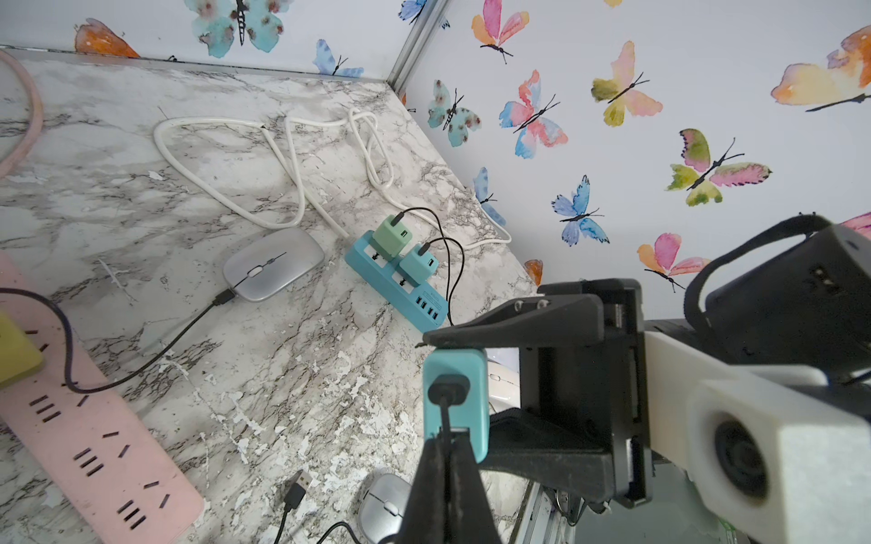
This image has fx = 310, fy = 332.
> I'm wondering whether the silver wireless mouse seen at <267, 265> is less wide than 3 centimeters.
No.
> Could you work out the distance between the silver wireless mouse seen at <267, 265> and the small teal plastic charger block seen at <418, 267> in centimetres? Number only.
17.5
